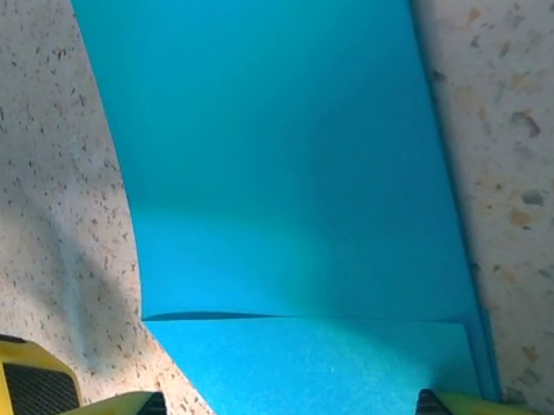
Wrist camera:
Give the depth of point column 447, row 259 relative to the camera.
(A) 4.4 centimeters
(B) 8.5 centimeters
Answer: (B) 8.5 centimeters
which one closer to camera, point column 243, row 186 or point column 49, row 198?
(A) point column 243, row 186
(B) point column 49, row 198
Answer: (A) point column 243, row 186
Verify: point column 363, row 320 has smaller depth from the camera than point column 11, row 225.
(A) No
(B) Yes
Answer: (B) Yes
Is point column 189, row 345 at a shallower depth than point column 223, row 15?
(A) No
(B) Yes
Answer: (A) No
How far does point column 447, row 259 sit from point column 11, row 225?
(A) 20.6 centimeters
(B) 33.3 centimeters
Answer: (A) 20.6 centimeters
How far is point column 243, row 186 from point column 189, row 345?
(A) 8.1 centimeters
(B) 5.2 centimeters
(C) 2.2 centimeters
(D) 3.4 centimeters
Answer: (B) 5.2 centimeters
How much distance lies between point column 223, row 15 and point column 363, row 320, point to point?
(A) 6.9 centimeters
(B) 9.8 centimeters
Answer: (A) 6.9 centimeters
